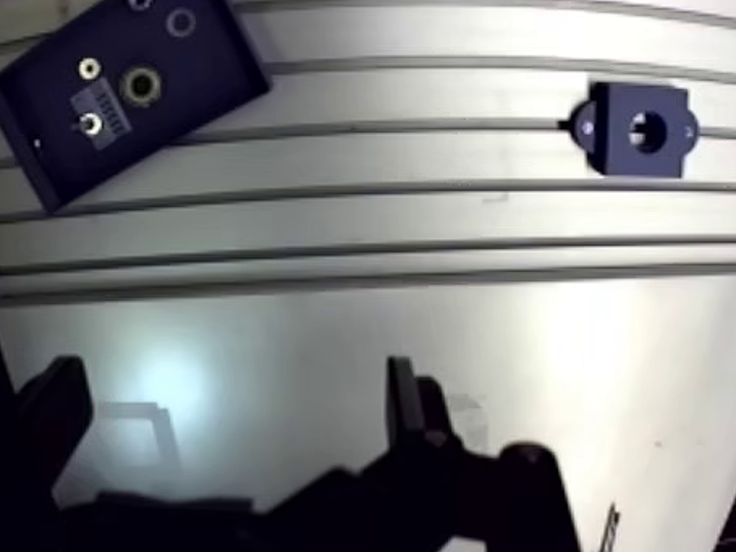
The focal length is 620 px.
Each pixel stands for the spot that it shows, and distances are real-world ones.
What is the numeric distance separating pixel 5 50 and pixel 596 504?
731 mm

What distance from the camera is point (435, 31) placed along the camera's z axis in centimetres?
44.4

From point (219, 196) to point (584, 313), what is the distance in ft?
1.080

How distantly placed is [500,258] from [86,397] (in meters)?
0.405

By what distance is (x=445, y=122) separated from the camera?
47.7 centimetres

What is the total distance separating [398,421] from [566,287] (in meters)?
0.417

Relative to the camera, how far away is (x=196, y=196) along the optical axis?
0.491m

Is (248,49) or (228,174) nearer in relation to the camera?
(248,49)

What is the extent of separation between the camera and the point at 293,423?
0.555m

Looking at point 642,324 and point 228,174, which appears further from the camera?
point 642,324

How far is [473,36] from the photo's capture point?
445 mm

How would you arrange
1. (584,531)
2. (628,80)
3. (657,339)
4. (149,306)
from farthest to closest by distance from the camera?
(584,531), (657,339), (149,306), (628,80)

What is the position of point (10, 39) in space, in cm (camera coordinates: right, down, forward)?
(-29.4, -20.0, 42.6)

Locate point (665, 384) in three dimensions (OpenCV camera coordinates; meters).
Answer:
(0.296, 0.105, 0.559)

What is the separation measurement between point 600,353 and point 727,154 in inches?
8.64

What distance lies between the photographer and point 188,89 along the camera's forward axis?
447 mm

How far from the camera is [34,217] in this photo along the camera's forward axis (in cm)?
48.8

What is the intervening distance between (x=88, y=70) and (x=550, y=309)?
1.421 feet

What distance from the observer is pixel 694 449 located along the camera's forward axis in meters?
0.592

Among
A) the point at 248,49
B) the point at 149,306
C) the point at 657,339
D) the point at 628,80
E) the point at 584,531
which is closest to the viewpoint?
the point at 248,49

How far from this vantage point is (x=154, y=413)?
1.790 feet

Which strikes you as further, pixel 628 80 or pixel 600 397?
pixel 600 397

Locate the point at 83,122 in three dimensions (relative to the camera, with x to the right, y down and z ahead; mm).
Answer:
(-226, -125, 448)
